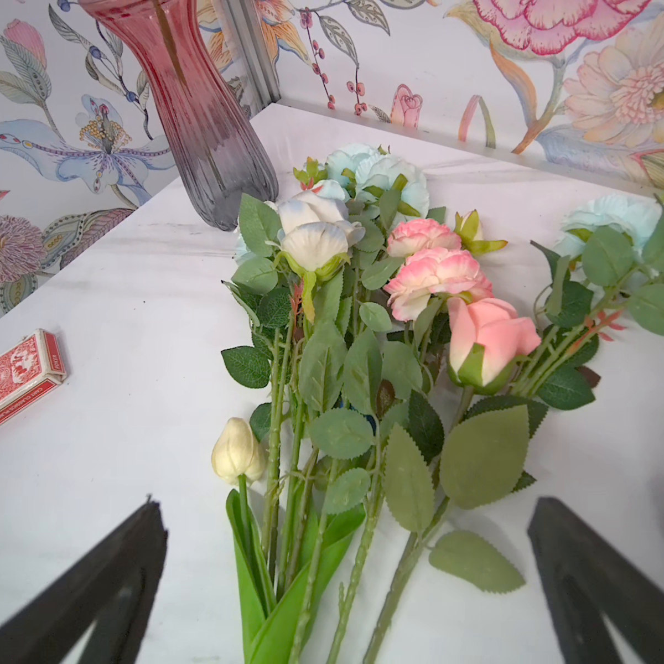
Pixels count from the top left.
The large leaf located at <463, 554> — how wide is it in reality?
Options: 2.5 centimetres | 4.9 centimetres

2.5 centimetres

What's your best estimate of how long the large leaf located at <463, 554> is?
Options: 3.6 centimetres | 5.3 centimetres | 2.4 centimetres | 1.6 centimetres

5.3 centimetres

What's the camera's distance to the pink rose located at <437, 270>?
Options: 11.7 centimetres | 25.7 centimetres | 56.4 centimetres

25.7 centimetres

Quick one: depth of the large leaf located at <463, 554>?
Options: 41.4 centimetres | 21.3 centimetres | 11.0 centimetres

21.3 centimetres

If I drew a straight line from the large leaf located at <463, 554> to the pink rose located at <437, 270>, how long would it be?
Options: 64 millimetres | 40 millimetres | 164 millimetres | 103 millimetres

164 millimetres

